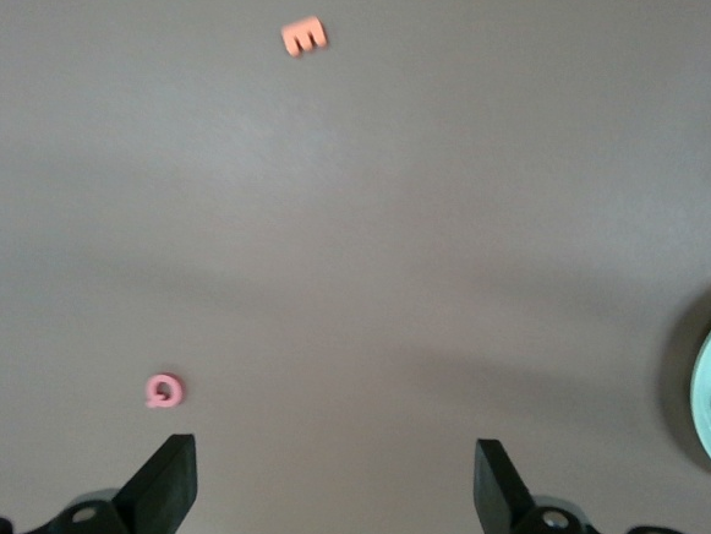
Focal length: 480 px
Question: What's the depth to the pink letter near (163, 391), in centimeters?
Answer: 44.7

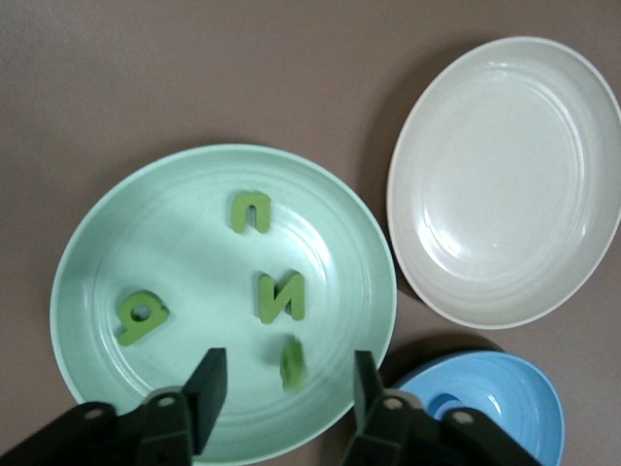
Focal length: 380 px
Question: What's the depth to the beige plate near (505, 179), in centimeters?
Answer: 27.8

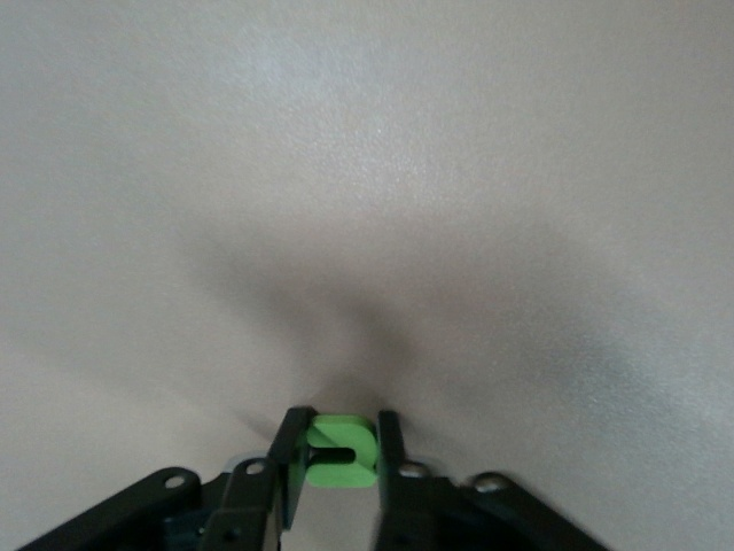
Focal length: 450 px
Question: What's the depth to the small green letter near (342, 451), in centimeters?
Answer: 15.9

